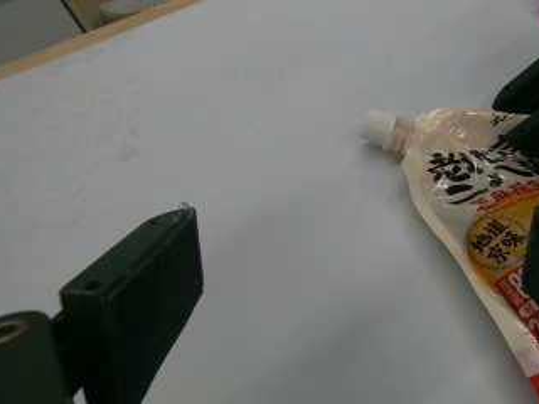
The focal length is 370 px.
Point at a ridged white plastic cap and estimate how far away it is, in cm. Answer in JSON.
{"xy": [379, 122], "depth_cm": 19.5}
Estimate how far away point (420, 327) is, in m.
0.148
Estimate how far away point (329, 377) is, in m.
0.142
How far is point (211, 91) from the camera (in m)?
0.270
